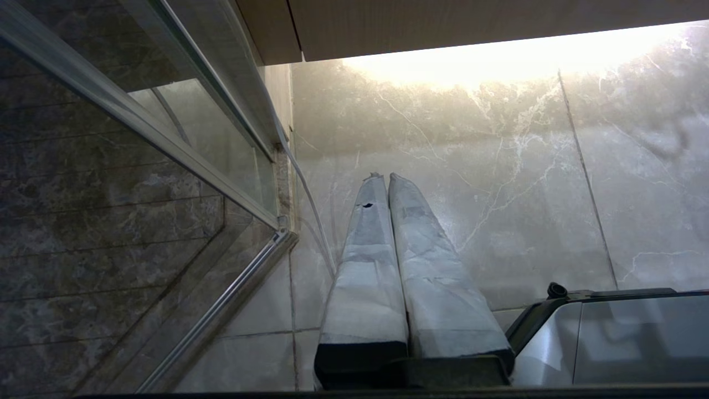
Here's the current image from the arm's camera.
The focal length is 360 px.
pixel of the pale marble floor - 499,183
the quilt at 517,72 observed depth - no quilt visible
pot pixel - not in frame
